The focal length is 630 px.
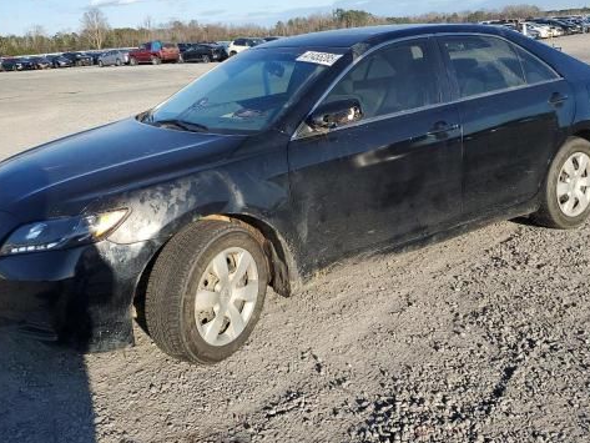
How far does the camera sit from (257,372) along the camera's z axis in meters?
3.25

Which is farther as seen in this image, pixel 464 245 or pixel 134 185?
pixel 464 245

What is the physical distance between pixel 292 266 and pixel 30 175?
5.00ft

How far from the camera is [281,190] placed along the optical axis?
11.2ft

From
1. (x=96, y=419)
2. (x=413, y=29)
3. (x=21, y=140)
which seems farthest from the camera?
(x=21, y=140)

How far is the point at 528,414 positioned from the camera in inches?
109

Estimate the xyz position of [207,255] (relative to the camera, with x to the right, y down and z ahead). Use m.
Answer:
(-0.44, 0.17, 3.15)

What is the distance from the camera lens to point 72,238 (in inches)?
115

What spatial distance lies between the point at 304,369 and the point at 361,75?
181 cm

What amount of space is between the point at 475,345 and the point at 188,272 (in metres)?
1.55

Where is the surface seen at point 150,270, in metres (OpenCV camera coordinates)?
(-0.74, 0.25, 3.20)

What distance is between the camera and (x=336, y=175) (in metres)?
3.59

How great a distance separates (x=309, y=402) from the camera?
9.69 ft

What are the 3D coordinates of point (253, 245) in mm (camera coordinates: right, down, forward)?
(-222, 126, 3384)

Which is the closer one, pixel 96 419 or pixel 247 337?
pixel 96 419

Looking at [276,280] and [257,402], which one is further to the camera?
[276,280]

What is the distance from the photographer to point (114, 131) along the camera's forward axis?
418cm

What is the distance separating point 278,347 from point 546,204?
2.47 m

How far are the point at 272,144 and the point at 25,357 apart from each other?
1.80 meters

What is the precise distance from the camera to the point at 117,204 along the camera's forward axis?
2988mm

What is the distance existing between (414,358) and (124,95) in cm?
1725

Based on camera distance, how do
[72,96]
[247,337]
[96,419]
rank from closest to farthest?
[96,419] < [247,337] < [72,96]

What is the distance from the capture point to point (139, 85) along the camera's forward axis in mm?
23424
